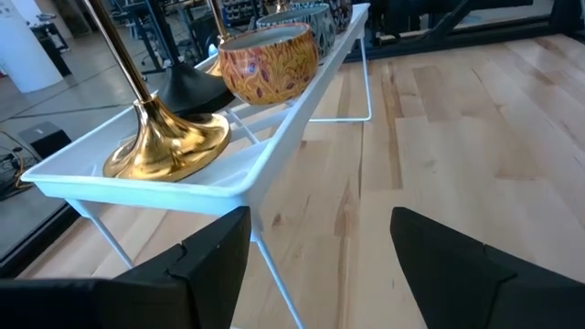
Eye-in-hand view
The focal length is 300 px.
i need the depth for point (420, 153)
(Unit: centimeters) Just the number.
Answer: 35.0
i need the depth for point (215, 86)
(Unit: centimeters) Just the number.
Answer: 19.9
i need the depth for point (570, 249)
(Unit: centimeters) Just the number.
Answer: 22.0
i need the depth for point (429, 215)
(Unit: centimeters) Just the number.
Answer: 27.3
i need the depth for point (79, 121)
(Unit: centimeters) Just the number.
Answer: 290.9
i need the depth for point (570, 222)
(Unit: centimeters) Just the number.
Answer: 23.8
